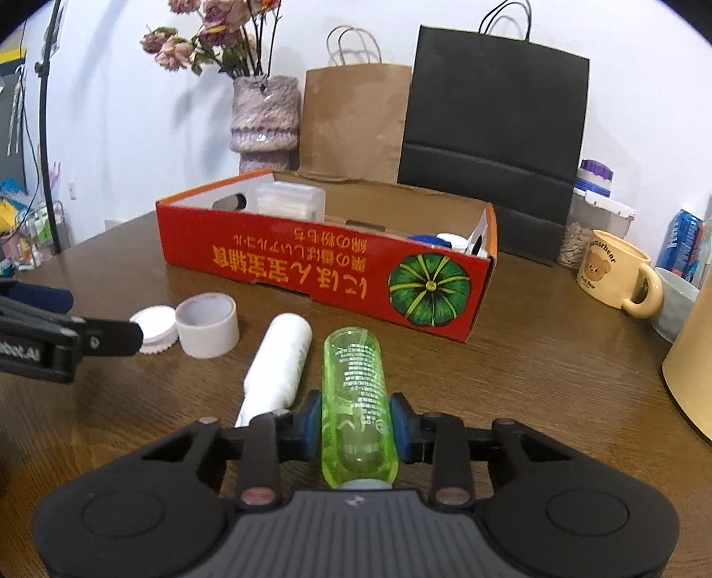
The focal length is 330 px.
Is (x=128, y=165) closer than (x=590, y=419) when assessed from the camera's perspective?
No

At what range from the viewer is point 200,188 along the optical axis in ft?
1.125

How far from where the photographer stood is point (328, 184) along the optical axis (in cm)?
45.2

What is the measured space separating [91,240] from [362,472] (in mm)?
552

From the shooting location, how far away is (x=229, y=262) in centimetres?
29.0

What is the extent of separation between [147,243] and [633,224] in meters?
0.797

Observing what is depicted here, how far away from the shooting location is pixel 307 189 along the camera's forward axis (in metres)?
0.364

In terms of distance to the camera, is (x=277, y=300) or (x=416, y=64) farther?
(x=416, y=64)

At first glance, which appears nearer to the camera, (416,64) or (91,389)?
(91,389)

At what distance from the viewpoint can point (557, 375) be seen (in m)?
0.221

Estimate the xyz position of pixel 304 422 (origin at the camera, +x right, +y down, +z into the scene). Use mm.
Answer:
(-17, 32, 101)

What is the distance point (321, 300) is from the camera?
0.274 meters

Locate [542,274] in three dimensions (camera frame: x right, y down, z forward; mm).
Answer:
(247, -63, 391)

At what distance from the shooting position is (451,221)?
41.5cm

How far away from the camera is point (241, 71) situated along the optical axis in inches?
18.05

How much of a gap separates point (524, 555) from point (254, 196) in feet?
1.595

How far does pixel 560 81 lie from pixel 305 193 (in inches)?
15.12

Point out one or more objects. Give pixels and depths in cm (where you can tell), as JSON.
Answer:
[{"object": "white bottle", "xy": [285, 356], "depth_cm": 17.8}, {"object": "green transparent bottle", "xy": [356, 391]}]
